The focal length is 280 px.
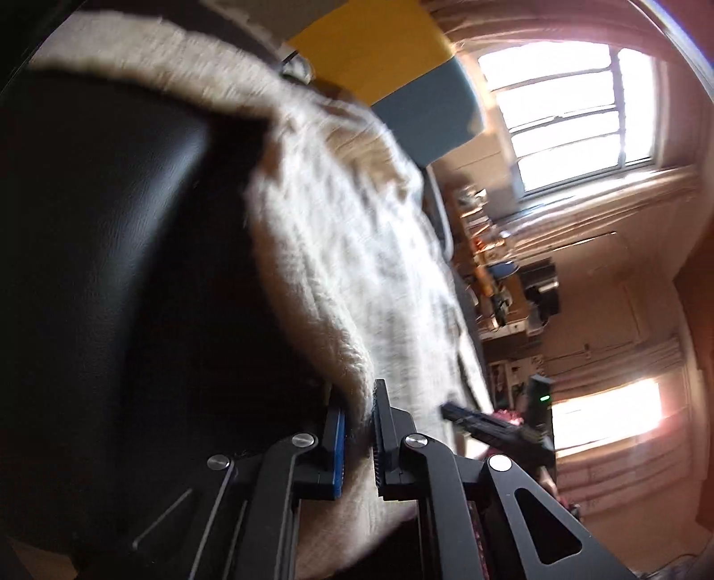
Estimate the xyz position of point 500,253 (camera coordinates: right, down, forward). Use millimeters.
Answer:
(920, -375, 1548)

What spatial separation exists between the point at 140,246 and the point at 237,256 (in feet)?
0.198

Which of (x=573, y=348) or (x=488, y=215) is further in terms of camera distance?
(x=573, y=348)

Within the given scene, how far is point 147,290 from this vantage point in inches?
4.28

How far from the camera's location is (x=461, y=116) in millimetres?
809

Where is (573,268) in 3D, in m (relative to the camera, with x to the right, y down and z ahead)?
(2.156, -0.430, 2.070)

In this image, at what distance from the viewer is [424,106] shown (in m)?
0.765

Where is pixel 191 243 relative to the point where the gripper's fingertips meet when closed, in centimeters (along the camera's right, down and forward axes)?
(-9.6, -7.5, 0.5)

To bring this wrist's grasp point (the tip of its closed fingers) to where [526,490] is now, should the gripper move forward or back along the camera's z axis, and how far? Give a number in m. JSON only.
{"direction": "back", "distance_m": 0.079}

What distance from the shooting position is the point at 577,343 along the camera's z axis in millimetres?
2306

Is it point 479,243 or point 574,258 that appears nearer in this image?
point 479,243

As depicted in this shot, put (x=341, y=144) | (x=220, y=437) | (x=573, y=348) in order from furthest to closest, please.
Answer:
(x=573, y=348)
(x=341, y=144)
(x=220, y=437)

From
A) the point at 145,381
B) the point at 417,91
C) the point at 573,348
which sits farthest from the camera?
the point at 573,348

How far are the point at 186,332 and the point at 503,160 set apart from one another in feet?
5.527

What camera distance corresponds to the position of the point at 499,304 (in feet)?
5.922

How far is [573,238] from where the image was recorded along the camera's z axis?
1426 mm

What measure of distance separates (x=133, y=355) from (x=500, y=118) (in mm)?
1614

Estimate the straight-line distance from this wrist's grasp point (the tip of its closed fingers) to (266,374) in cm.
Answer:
5.2

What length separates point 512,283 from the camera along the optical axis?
2.107 metres

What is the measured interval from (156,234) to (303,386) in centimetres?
12.2

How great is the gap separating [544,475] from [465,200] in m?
1.419

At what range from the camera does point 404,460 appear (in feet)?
0.245

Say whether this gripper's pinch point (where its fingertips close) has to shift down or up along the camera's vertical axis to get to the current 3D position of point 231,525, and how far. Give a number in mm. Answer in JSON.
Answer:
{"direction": "down", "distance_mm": 19}

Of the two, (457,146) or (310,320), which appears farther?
(457,146)

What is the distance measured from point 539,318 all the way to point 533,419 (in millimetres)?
2455

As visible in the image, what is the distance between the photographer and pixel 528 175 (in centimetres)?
135.4

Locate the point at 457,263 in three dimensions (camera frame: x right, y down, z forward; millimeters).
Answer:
(511, -247, 1304)
